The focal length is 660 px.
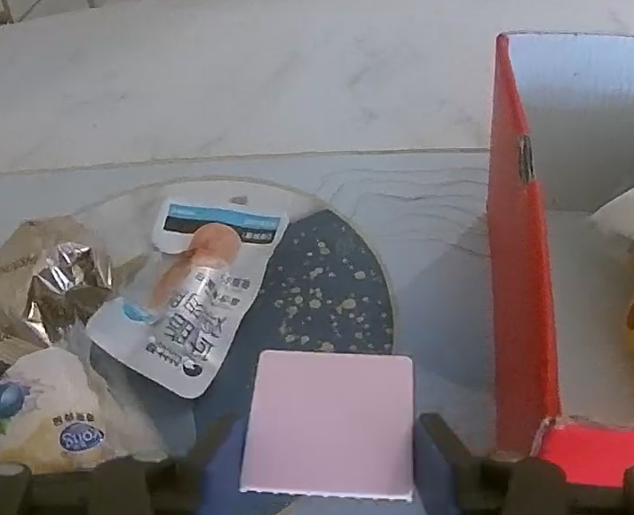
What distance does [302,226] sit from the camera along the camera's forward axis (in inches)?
14.56

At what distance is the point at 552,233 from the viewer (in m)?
0.34

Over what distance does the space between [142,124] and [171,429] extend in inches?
10.46

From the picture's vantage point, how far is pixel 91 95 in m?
0.52

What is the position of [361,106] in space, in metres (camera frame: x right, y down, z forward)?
(0.031, -0.104, 0.451)

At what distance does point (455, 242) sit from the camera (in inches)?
13.61

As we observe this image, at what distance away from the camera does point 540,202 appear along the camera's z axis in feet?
0.65

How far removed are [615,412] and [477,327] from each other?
0.258 feet

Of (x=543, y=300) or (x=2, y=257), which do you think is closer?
(x=543, y=300)

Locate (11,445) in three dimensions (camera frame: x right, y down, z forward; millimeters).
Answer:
(-120, 72, 231)

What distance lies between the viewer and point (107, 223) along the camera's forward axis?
396 mm

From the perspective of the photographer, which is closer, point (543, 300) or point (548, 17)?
point (543, 300)

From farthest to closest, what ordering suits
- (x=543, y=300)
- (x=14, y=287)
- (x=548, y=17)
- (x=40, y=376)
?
(x=548, y=17) → (x=14, y=287) → (x=40, y=376) → (x=543, y=300)

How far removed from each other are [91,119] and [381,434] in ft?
1.38

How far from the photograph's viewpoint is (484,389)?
27.9 centimetres

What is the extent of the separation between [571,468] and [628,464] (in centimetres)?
1.5

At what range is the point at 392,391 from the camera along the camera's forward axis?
0.15 m
